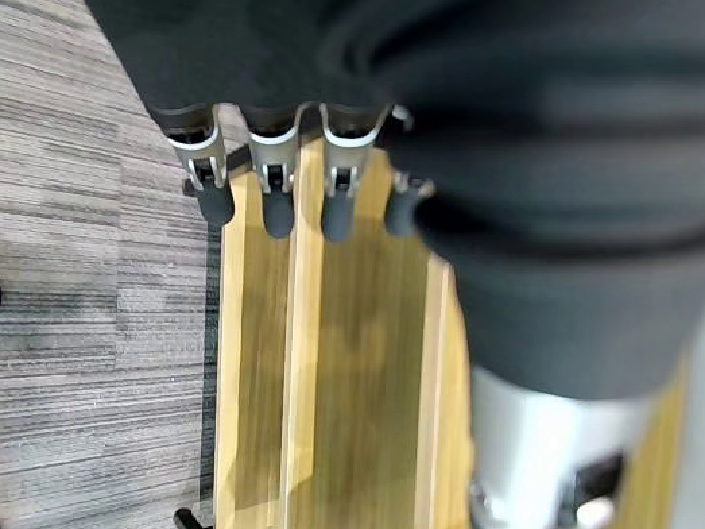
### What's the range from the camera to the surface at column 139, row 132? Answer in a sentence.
The z-distance from the camera to the surface at column 139, row 132 is 60.4 cm.

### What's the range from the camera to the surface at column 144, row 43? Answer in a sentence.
The z-distance from the camera to the surface at column 144, row 43 is 7.2 cm.

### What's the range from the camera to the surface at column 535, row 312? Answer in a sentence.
The z-distance from the camera to the surface at column 535, row 312 is 5.5 cm.

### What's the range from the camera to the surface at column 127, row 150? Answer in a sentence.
The z-distance from the camera to the surface at column 127, row 150 is 59.5 cm.

